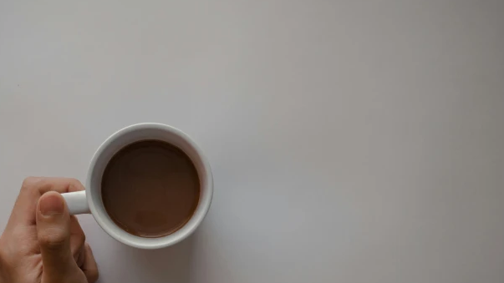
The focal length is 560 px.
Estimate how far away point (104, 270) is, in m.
0.443
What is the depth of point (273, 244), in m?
0.447
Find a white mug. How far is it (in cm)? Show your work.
Pixel: (101, 163)
Edge pixels: (68, 204), (208, 164)
Size in pixels = √((208 - 68)² + (204 - 164)²) = 146 px
True size ≈ 9.8 cm
Depth = focal length × true size / size in pixels = 560 × 9.8 / 146 = 37.6 cm
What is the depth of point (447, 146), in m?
0.459
